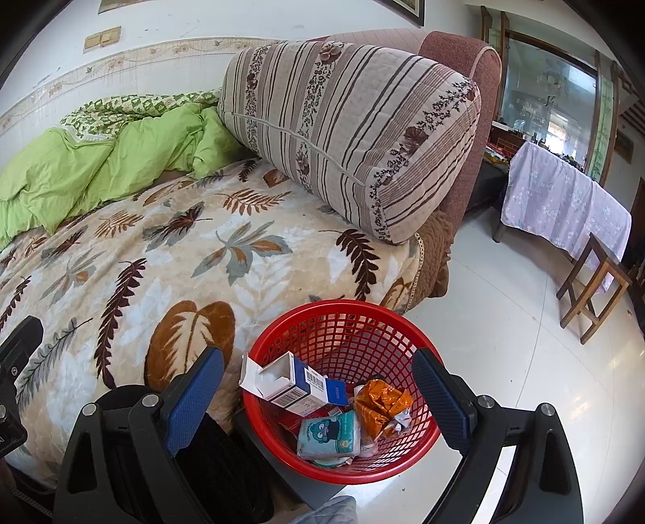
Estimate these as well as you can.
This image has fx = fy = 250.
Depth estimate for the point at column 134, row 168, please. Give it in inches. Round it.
22 inches
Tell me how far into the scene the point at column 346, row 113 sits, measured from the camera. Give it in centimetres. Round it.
35 centimetres
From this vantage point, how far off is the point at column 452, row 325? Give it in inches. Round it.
33 inches
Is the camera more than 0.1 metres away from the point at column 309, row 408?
Yep
